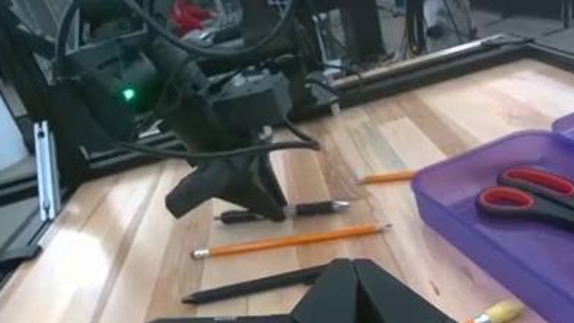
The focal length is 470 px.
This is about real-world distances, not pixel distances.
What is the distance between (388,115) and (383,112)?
0.019 meters

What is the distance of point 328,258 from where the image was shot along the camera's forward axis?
397mm

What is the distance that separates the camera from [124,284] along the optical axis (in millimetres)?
445

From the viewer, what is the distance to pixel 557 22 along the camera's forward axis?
3561 mm

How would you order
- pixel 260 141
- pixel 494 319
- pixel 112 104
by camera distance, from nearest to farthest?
pixel 494 319 → pixel 112 104 → pixel 260 141

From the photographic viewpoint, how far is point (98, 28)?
0.379m

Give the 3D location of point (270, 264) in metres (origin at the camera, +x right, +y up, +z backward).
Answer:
(-0.014, -0.091, -0.413)

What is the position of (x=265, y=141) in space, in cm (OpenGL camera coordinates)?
(-2.0, 1.8, -45.7)

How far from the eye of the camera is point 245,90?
420mm

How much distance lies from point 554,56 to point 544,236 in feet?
1.454

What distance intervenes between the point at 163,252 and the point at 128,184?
244 mm

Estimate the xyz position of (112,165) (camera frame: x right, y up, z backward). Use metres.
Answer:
(-0.272, -0.007, -0.753)

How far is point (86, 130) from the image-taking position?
1.221ft

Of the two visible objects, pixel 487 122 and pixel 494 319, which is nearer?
pixel 494 319

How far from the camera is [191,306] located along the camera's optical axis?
385mm

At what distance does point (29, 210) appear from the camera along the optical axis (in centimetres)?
72.8

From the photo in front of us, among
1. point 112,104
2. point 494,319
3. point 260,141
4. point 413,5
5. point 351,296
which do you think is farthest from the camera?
point 413,5

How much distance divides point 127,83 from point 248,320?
7.60 inches

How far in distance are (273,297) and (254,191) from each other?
4.29 inches

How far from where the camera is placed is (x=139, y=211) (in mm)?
594

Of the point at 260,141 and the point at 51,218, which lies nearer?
the point at 260,141

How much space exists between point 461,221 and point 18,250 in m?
0.506

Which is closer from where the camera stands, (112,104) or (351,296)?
(351,296)
